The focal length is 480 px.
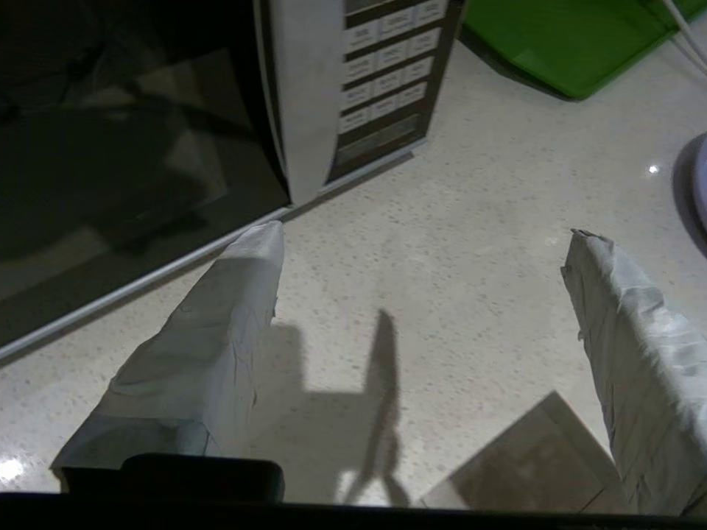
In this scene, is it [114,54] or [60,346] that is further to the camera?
[60,346]

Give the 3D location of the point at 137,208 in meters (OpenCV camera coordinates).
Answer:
(-0.113, -0.030, 0.256)

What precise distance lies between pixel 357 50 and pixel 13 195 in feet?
0.556

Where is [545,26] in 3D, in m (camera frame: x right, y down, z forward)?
(0.196, -0.244, 0.470)

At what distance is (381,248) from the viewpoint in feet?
1.156

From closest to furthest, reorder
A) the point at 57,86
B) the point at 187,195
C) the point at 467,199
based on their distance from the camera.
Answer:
1. the point at 57,86
2. the point at 187,195
3. the point at 467,199

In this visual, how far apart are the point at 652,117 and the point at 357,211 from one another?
30.5 centimetres

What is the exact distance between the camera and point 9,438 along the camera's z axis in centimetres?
28.8

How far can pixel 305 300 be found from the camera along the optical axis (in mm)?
333

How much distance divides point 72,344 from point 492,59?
413mm

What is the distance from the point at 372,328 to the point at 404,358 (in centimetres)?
3.0

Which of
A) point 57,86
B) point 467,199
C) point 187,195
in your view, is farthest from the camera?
point 467,199

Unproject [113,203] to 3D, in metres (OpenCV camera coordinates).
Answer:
(-0.120, -0.031, 0.243)

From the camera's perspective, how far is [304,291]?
1.101 ft

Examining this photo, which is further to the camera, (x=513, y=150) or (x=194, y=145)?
(x=513, y=150)

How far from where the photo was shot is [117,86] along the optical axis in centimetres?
19.7

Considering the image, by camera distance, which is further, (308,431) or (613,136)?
(613,136)

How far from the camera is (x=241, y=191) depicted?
0.297m

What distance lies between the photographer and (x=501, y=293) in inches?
13.51

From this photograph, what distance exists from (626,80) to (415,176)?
0.251 meters

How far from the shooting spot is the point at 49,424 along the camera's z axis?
11.51 inches

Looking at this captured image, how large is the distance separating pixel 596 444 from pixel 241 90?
0.998ft

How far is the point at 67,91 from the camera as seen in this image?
0.187 meters
